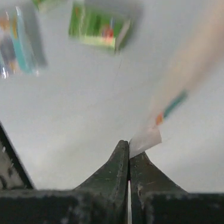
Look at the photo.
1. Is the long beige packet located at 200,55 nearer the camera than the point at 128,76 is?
Yes.
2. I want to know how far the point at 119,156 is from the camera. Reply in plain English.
About 4.5 inches.
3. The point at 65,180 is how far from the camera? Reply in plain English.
It's about 14.7 inches away.
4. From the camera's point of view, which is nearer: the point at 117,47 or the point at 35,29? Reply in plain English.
Pretty sure it's the point at 117,47.
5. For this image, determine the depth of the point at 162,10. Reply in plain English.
Estimated at 9.7 inches.
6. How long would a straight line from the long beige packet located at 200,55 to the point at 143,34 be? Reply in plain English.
Estimated: 2.4 inches.
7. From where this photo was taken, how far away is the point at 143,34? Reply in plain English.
Close to 10.3 inches.
